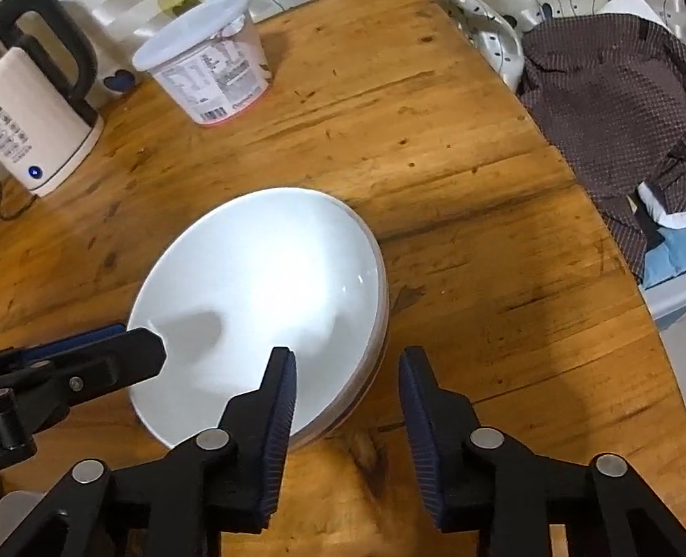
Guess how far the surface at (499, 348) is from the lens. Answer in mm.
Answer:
169
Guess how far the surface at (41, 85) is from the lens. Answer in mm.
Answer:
363
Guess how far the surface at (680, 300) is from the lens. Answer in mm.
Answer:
433
